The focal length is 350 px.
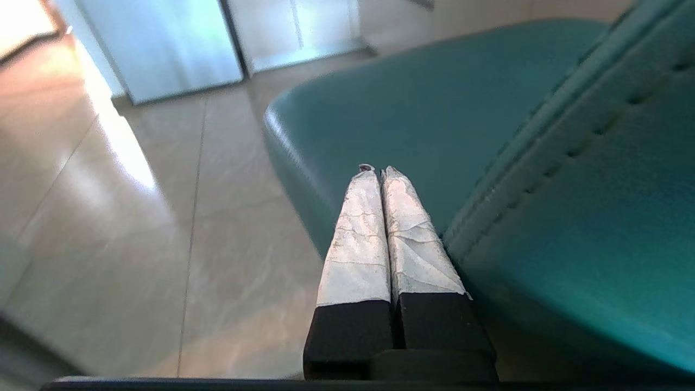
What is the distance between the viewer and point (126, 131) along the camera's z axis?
1.702m

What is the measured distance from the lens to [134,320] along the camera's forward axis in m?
0.890

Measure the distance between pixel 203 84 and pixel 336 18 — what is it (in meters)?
0.837

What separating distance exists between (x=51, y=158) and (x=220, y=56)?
93.2cm

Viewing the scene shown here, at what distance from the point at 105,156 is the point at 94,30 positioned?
0.656m

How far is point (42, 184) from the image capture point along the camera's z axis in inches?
55.84

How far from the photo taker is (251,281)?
0.951m

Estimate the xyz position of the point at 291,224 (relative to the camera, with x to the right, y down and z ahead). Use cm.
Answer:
(-18.8, 7.5, 109.9)

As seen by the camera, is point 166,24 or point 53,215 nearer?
point 53,215

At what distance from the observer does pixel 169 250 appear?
106.6cm

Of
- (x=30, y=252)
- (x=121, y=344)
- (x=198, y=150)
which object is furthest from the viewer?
(x=198, y=150)

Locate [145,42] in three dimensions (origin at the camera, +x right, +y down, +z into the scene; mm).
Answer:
(-1044, -797, 1749)

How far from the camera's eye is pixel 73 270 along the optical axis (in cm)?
104.3

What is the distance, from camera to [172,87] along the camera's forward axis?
1.906 metres

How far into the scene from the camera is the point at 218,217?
45.65 inches

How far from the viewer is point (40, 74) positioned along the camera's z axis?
256.0 cm

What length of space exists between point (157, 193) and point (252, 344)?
0.776 m

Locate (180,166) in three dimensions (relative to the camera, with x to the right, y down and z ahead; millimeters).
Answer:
(-696, -137, 1418)

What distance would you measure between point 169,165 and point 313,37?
1.135 meters

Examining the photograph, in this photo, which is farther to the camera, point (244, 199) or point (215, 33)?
point (215, 33)

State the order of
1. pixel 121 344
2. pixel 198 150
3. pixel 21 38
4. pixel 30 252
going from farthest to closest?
pixel 21 38 → pixel 198 150 → pixel 30 252 → pixel 121 344

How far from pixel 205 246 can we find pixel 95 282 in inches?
12.49
